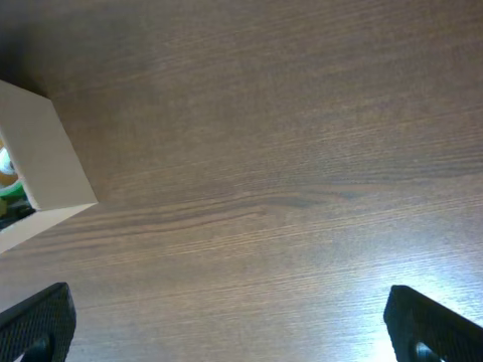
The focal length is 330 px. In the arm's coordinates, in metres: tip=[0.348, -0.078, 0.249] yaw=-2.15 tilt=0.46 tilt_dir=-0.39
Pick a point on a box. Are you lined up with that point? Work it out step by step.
Box: pixel (39, 151)
Spot straight below the gripper: (256, 218)
Gap right in the image ≈ -0.209 m
Gap up in the image ≈ 0.068 m
Image right, in the arm's axes = (cos(yaw), sin(yaw)) = (cos(-2.15), sin(-2.15)) = (-0.547, -0.837)
Image up, in the arm's axes = (-sin(yaw), cos(yaw)) = (0.837, -0.547)
Move = gap right * image right + gap up * image up = -0.209 * (-0.547, -0.837) + 0.068 * (0.837, -0.547) = (0.171, 0.138) m
Target = tip + move = (0.348, -0.078) + (0.171, 0.138) = (0.519, 0.060) m
Length of the move = sqrt(0.171^2 + 0.138^2) = 0.220 m
Lined up (within 0.02 m)? 0.220 >= 0.02, so no
